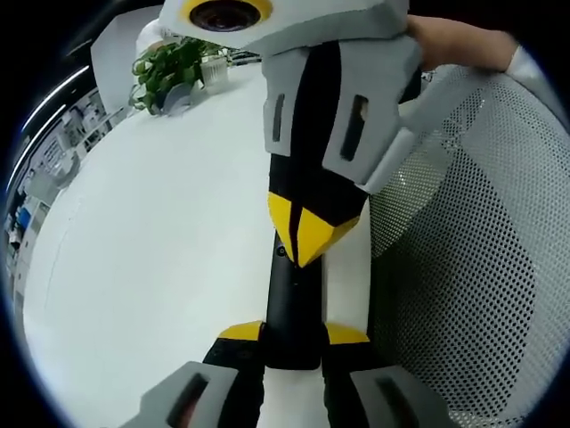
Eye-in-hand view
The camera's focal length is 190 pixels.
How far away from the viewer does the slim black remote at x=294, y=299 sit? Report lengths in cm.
13.0 cm.
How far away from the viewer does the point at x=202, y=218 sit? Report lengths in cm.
17.9 cm.
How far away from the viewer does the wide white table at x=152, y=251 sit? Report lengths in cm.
15.7 cm.
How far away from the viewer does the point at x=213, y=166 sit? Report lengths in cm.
22.6 cm.
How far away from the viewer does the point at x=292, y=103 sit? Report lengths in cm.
8.4 cm.
